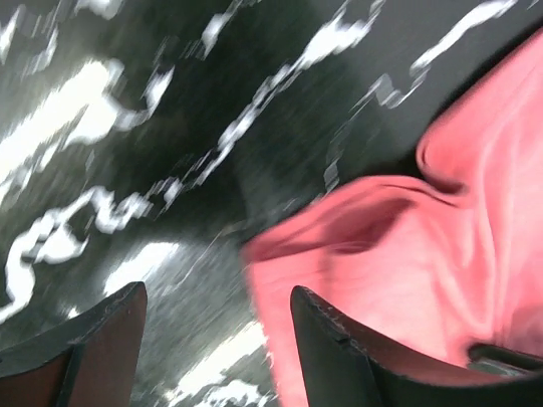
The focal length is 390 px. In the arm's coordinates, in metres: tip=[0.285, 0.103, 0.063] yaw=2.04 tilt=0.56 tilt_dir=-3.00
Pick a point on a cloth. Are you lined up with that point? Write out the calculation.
Cloth: at (433, 261)
Where the gripper would land: (199, 247)
Offset right in the image ≈ 0.136 m
Offset up in the image ≈ -0.015 m
Image right, in the arm's axes = (cos(yaw), sin(yaw)) = (cos(2.04), sin(2.04)) = (-0.452, 0.892)
Image up, in the arm's axes = (-sin(yaw), cos(yaw)) = (-0.892, -0.452)
Move = offset right * image right + offset up * image up = 0.136 * (-0.452, 0.892) + (-0.015) * (-0.892, -0.452) = (-0.048, 0.128) m
Target = tip + move = (0.285, 0.103) + (-0.048, 0.128) = (0.237, 0.231) m
Length of the move = sqrt((-0.048)^2 + 0.128^2) = 0.137 m
Lined up (within 0.02 m)? 0.137 >= 0.02, so no
